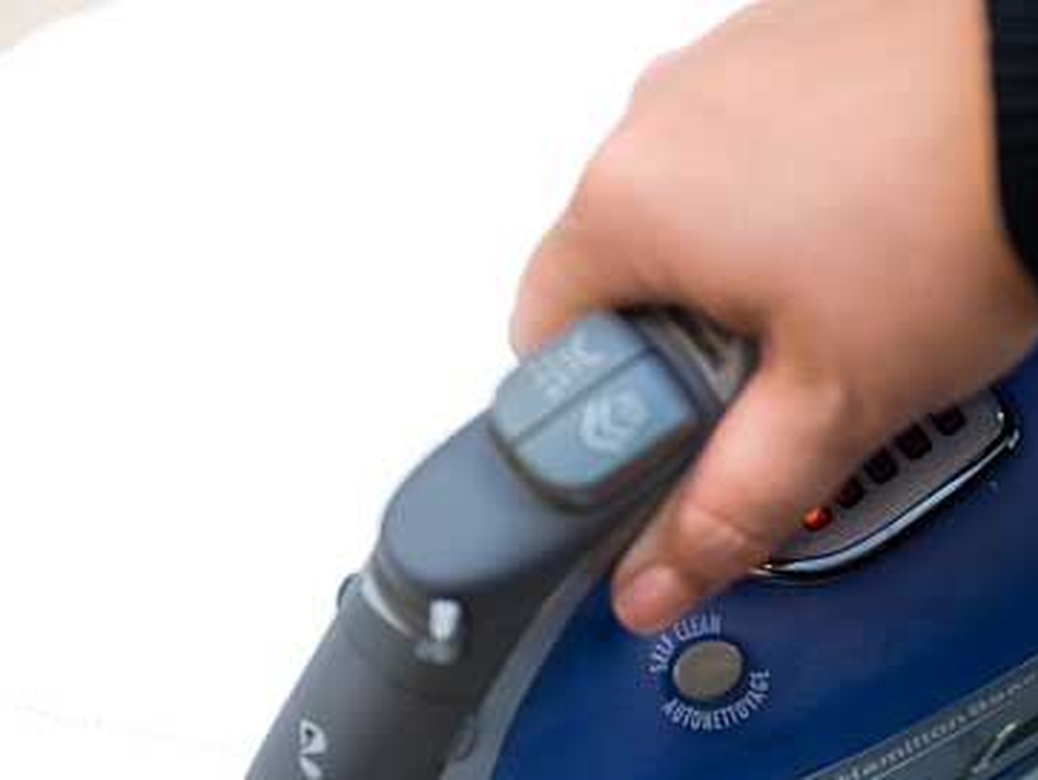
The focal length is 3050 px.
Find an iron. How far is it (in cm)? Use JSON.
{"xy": [789, 669], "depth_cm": 62.9}
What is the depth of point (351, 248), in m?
0.730
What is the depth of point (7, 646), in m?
0.694
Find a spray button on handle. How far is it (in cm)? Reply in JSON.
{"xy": [606, 437], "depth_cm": 52.8}
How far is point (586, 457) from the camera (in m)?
0.528
